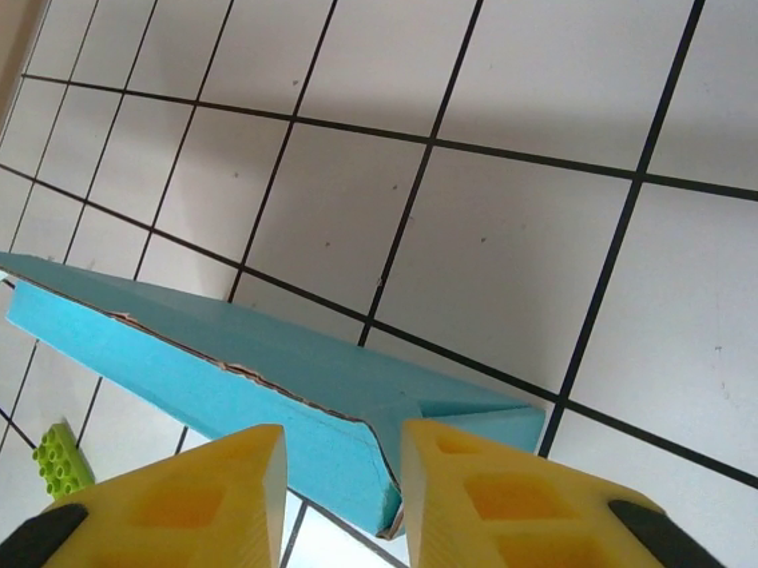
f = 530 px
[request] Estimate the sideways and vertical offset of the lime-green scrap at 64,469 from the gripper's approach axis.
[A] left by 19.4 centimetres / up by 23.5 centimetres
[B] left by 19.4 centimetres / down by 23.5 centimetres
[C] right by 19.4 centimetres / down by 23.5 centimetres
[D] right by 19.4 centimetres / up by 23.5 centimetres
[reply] [B] left by 19.4 centimetres / down by 23.5 centimetres
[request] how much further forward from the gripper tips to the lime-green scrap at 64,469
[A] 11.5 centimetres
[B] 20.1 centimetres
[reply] [B] 20.1 centimetres
